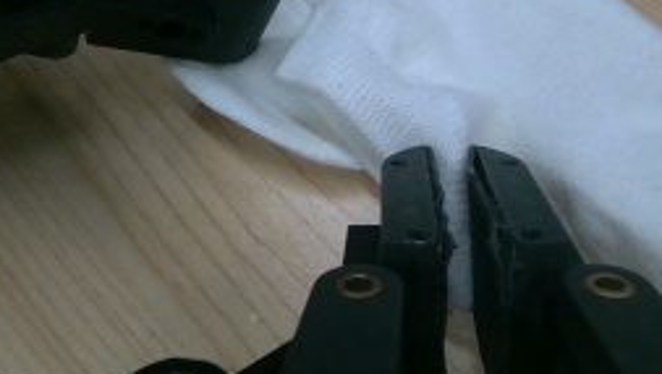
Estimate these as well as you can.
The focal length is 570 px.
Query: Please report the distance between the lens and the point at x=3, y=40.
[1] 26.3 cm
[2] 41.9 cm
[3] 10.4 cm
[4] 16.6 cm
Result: 3
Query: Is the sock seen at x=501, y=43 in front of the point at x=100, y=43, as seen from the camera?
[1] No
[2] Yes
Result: 2
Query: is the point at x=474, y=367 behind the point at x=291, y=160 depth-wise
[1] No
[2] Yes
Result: 1
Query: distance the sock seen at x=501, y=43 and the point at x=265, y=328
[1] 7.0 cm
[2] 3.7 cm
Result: 1
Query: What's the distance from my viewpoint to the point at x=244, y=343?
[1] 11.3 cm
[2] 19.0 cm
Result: 1
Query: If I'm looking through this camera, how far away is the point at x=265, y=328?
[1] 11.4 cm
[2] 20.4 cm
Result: 1
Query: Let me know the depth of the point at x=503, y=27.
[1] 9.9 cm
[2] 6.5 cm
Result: 1
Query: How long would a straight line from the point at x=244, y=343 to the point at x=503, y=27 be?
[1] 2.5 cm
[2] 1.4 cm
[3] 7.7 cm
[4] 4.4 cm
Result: 3
